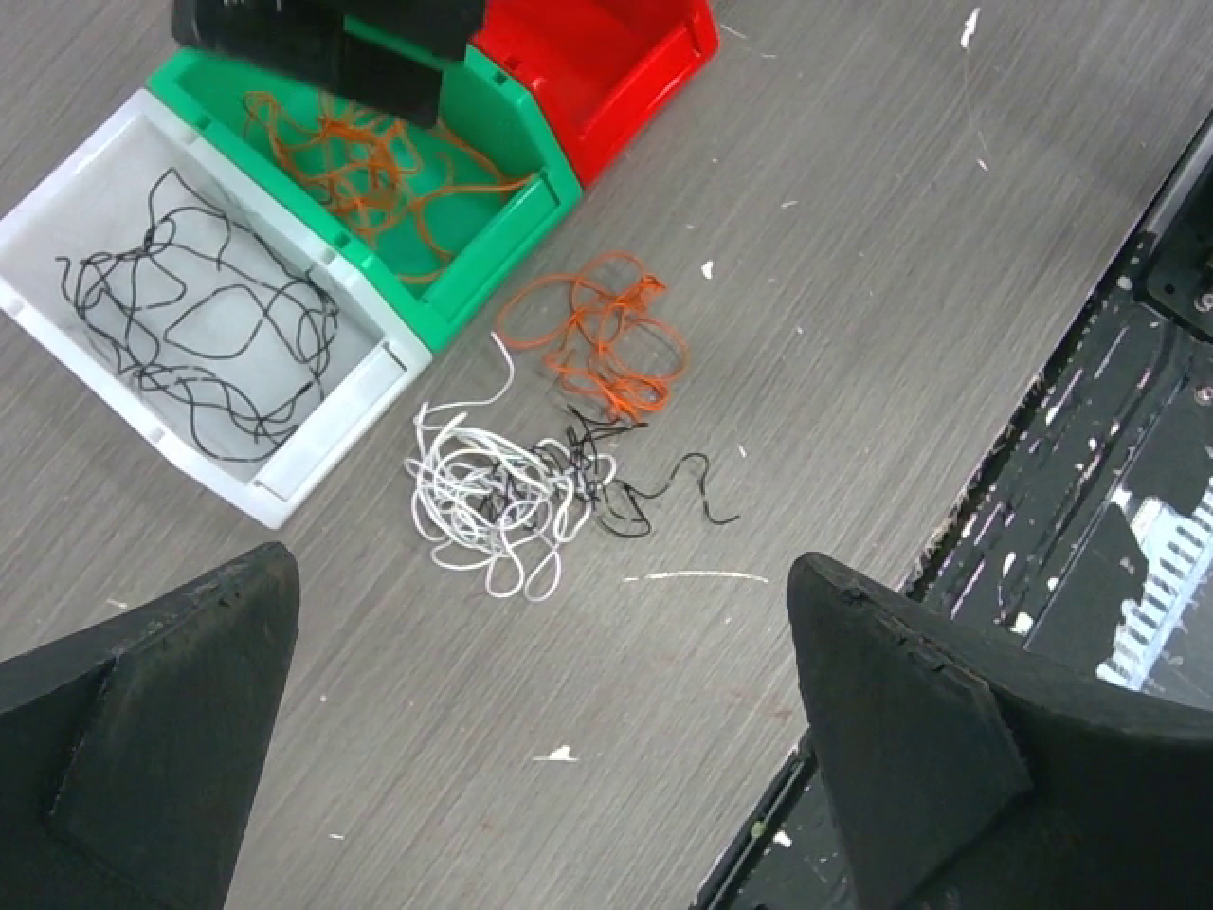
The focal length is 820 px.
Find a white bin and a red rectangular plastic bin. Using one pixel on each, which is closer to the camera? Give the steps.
White bin: pixel (82, 217), depth: about 39.3 cm
Red rectangular plastic bin: pixel (605, 55), depth: about 48.4 cm
Comparison: 39.3 < 48.4
Closer: white bin
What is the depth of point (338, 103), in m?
0.47
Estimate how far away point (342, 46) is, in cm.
27.1
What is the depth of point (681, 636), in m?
0.44
